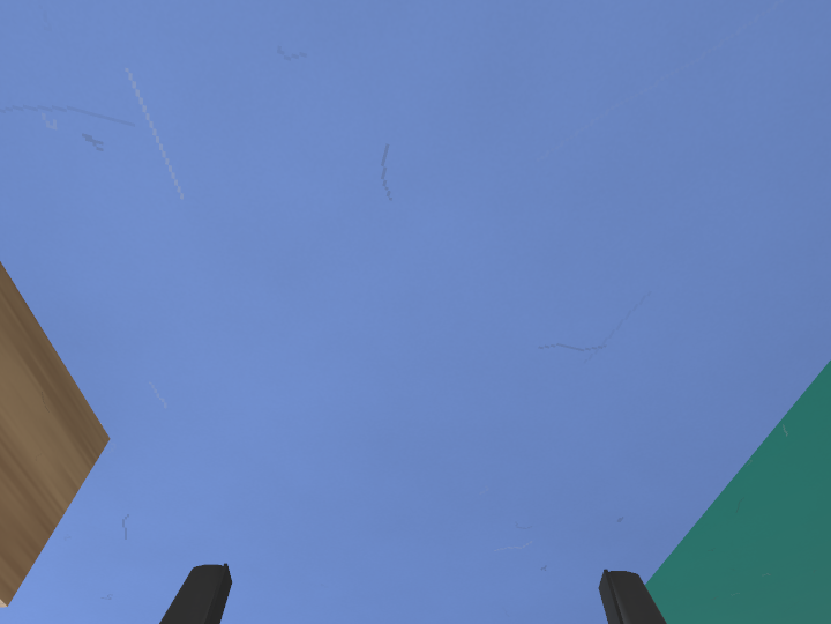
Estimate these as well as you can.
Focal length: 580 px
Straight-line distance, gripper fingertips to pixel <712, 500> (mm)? 91
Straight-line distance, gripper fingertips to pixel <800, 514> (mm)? 119
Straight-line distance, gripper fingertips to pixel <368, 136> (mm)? 90
